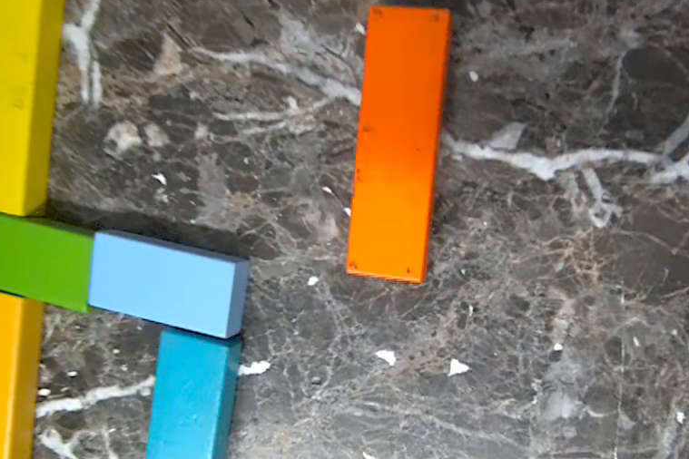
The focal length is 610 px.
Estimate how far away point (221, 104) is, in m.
0.244
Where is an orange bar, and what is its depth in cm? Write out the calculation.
Location: (397, 143)
Edge pixels: (357, 140), (439, 147)
Size in the image = √((439 - 357)² + (147 - 140)²) = 82 px
True size ≈ 3.0 cm
Depth = focal length × true size / size in the image = 610 × 3.0 / 82 = 22.3 cm
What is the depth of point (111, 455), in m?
0.270
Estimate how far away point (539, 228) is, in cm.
22.8
